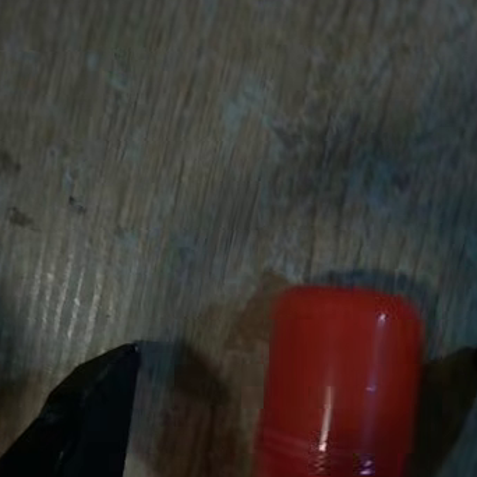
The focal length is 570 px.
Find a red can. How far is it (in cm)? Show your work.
Position in the image: (336, 426)
Endpoints: (256, 436), (407, 457)
Span in pixels = √((407 - 256)² + (457 - 436)²) = 152 px
True span ≈ 2.5 cm
Depth = focal length × true span / span in pixels = 570 × 2.5 / 152 = 9.4 cm
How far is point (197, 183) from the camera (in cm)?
11.7
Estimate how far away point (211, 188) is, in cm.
11.6
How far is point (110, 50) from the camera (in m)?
0.116
